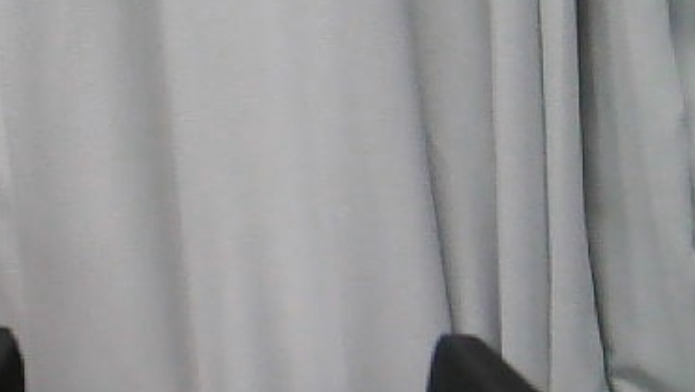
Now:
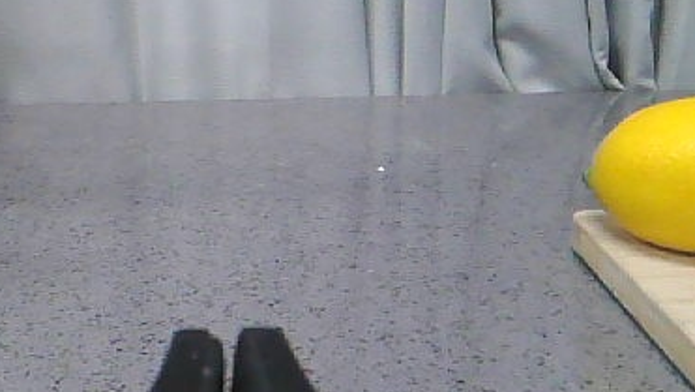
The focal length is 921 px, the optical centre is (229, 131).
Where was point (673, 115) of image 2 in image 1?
out of view
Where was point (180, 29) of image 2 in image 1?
[247, 379]
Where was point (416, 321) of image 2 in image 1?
out of view
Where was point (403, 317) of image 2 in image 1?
out of view
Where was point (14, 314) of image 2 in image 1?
out of view
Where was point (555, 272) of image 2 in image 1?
out of view
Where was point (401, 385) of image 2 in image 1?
out of view
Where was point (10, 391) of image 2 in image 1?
out of view
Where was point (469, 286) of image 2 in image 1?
out of view
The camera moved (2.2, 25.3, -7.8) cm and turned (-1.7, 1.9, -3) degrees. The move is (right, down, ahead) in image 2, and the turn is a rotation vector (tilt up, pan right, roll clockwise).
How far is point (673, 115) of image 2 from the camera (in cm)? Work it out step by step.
Same point in image 1: out of view, so can't triangulate
Estimated depth ≈ 38.6 cm
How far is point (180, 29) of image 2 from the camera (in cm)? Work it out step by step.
Same point in image 1: (247, 379)
Lens distortion: small
Without the rotation = (247, 379) rotated by (1.7, -1.9, 3) degrees = (204, 350)
Disparity in y = 350 - 29 = 321 px
Pixels from centre = 350 - 131 = 219 px
Depth = (focal length * move down - pixels from centre * move ahead) / disparity = (921 * 25.3 - 219 * (-7.8)) / 321 = (23301.3 - (-1708.2)) / 321 = 25009.5 / 321 = 77.9 cm
